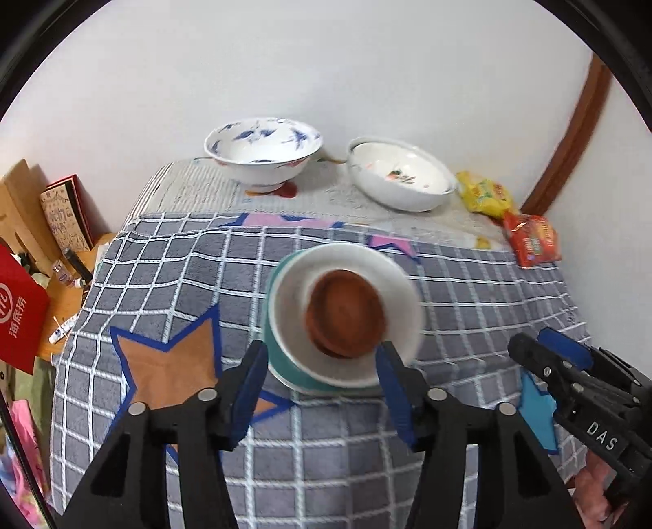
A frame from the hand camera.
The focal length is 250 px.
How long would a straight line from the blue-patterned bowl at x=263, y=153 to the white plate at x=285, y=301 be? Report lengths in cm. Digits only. 34.0
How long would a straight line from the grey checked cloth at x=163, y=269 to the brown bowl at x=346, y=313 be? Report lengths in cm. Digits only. 21.8
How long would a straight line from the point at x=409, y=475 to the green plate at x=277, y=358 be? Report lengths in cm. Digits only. 17.2
